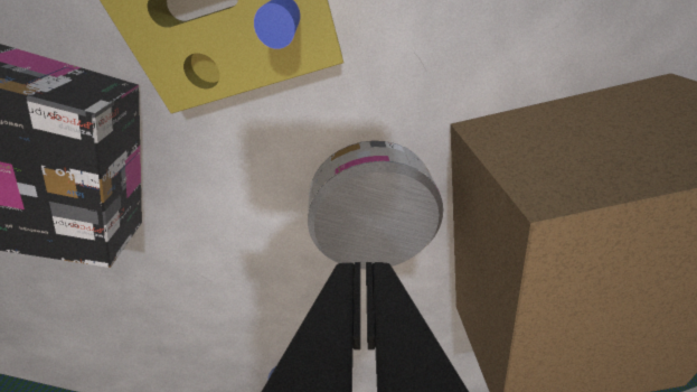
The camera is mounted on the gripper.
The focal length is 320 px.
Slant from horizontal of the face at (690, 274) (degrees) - 0 deg
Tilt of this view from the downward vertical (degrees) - 35 deg
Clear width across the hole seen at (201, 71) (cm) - 1.6 centimetres
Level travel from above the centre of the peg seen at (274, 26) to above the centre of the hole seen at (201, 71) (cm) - 4.7 centimetres
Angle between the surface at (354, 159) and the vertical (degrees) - 0 deg
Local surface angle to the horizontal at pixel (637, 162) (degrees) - 90 deg
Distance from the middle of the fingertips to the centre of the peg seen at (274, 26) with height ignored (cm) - 6.3 centimetres
